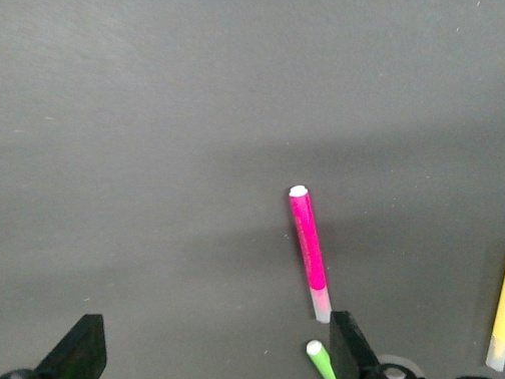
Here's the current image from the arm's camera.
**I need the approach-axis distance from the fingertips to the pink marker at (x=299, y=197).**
Still 16.3 cm.

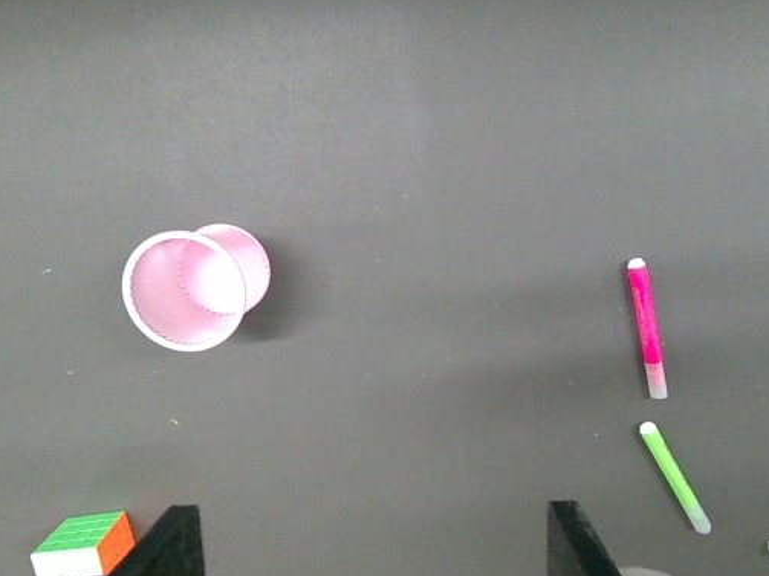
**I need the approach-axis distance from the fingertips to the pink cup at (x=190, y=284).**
Still 36.0 cm.

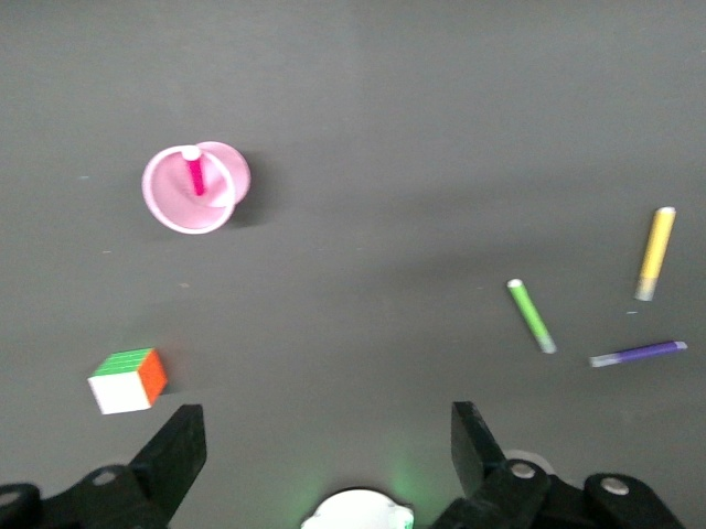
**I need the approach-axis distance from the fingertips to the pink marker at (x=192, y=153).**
Still 25.5 cm.

